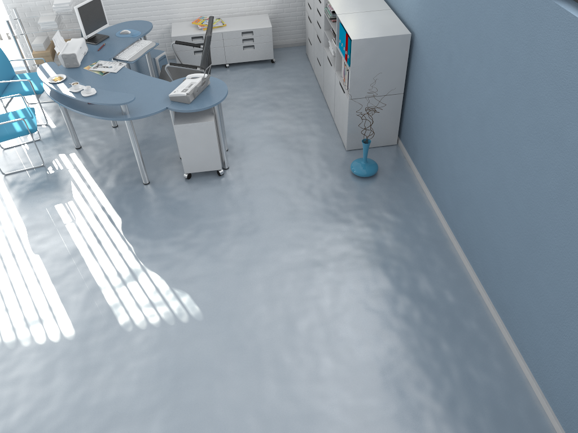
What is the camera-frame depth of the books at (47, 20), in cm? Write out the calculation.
Edges: (38, 20), (58, 17)
True size parallel to the image plane ≈ 23.5 cm
Size in pixels = sqrt((58 - 38)^2 + (20 - 17)^2) = 20 px
Focal length ≈ 500 px
Distance from the camera = focal length * true size / size in pixels = 500 * 23.5 / 20 = 587.5 cm
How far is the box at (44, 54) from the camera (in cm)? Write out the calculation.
Edges: (33, 57), (54, 46)
True size parallel to the image plane ≈ 29.7 cm
Size in pixels = sqrt((54 - 33)^2 + (57 - 46)^2) = 24 px
Distance from the camera = focal length * true size / size in pixels = 500 * 29.7 / 24 = 618.8 cm
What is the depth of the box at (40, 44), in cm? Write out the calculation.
Edges: (31, 43), (50, 43)
True size parallel to the image plane ≈ 22.7 cm
Size in pixels = 50 - 31 = 19 px
Distance from the camera = focal length * true size / size in pixels = 500 * 22.7 / 19 = 597.4 cm
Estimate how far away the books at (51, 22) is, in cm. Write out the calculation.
Edges: (38, 21), (60, 21)
True size parallel to the image plane ≈ 27.0 cm
Size in pixels = 60 - 38 = 22 px
Distance from the camera = focal length * true size / size in pixels = 500 * 27.0 / 22 = 613.6 cm
